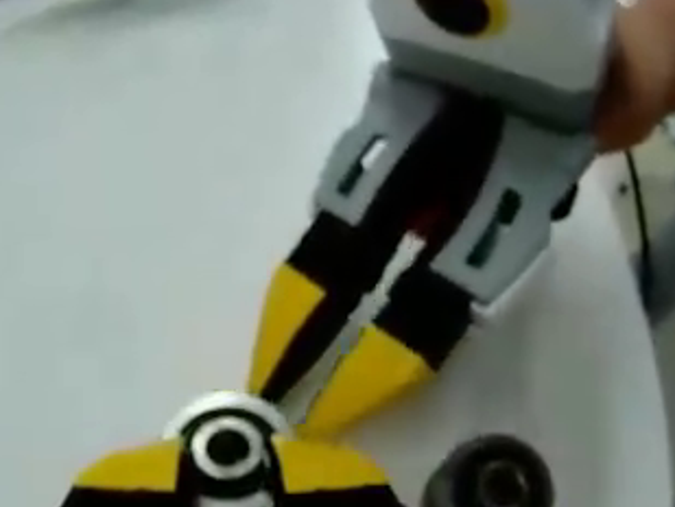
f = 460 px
Ranking the point at <510, 372> and the held wheel near <223, 446> by distance from the camera, which comes out farther?
Answer: the point at <510, 372>
From where this photo was taken, how far away is the point at <132, 173>?
Answer: 252mm
does the point at <403, 477> exceed 60mm in distance from the camera
Return a boolean.
Answer: true
I'm trying to tell which is farther from the camera, the point at <258, 407> or the point at <437, 409>.
Answer: the point at <437, 409>
Compared with the point at <383, 22>, is the point at <234, 29> farther from the camera? Return a boolean.
Answer: true
Please compute the straight-line distance between the held wheel near <223, 446> and the point at <383, 22>.
Answer: 138mm
